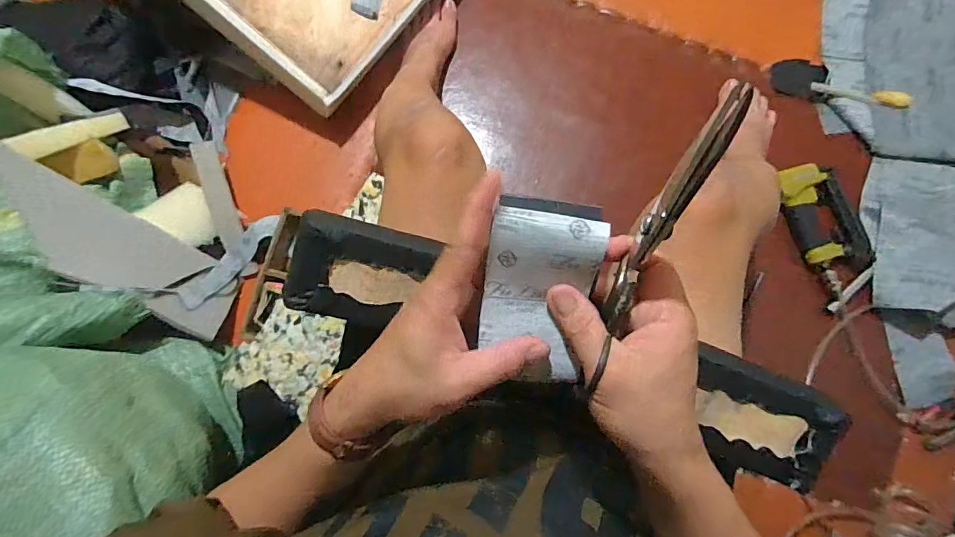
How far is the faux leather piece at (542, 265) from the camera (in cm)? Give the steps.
Edges: (554, 213), (524, 381)
Actual size ≈ 11.0 cm
Size in the image = √((554 − 524)² + (381 − 213)²) = 171 px
Focal length ≈ 470 px
Distance = focal length × actual size ÷ size in the image = 470 × 11.0 ÷ 171 = 30.2 cm
